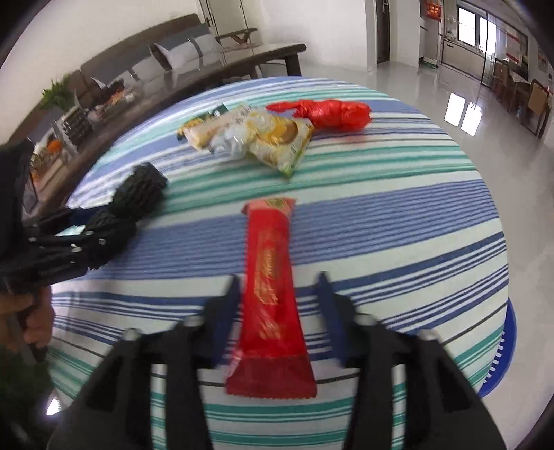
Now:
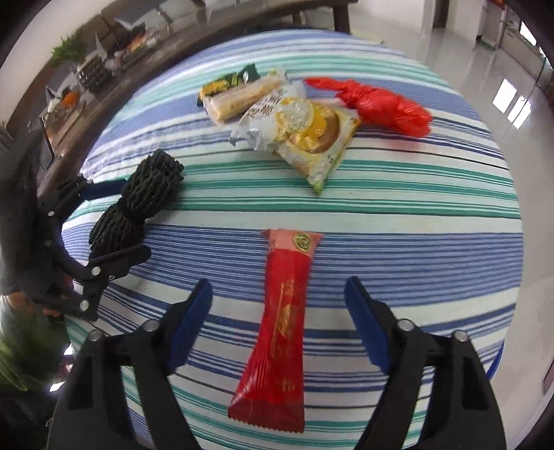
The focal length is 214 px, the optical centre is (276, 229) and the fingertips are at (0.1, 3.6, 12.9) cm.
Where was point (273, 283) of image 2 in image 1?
[254, 237]
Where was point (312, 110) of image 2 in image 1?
[274, 120]
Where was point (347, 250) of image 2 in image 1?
[322, 214]
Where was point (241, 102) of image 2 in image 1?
[216, 129]
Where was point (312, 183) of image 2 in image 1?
[281, 169]
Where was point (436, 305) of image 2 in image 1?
[422, 242]
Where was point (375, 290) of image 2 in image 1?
[359, 240]
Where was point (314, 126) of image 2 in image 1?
[277, 129]
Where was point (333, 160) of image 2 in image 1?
[296, 152]
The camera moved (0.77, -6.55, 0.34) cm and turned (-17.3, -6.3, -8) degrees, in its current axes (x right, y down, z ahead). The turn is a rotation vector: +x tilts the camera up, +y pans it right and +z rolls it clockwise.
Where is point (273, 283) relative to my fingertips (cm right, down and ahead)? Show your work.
Same point in image 1: (254, 237)
Lens distortion: small
With the camera's turn undone = (254, 237) rotated by (17.3, 6.3, 8) degrees = (281, 170)
Parallax in y = 170 - 283 = -113 px
Pixels from centre = 170 - 229 = -59 px
Depth = (focal length × move down - pixels from centre × move ahead) / parallax = (214 × (-6.55) - (-59) × 0.34) / (-113) = (-1401.7 - (-20.06)) / (-113) = -1381.64 / (-113) = 12.2 cm
Right of the camera = (x - centre x) × depth / focal length = (273 - 276) × 12.2 / 214 = -0.2 cm
Down from the camera = (y - centre y) × depth / focal length = (283 - 229) × 12.2 / 214 = 3.1 cm
Offset = (right, down, depth) - fingertips = (-0.2, 3.1, 12.2) - (0.1, 3.6, 12.9) = (-0.3, -0.5, -0.7) cm
Would closing now pinch that exact spot? yes
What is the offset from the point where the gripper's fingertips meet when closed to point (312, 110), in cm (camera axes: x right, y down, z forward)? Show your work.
Same point in image 1: (274, 120)
Lens distortion: significant, but it mostly cancels in the depth
With the camera's turn undone = (274, 120) rotated by (17.3, 6.3, 8) degrees = (325, 21)
Parallax in y = 21 - 110 = -89 px
Pixels from centre = 21 - 229 = -208 px
Depth = (focal length × move down - pixels from centre × move ahead) / parallax = (214 × (-6.55) - (-208) × 0.34) / (-89) = (-1401.7 - (-70.72)) / (-89) = -1330.98 / (-89) = 15.0 cm
Right of the camera ≈ 2.8 cm
Down from the camera ≈ -9.6 cm
Offset = (right, down, depth) - fingertips = (2.8, -9.6, 15.0) - (0.1, 3.6, 12.9) = (2.7, -13.2, 2.1) cm
Would closing now pinch that exact spot? no
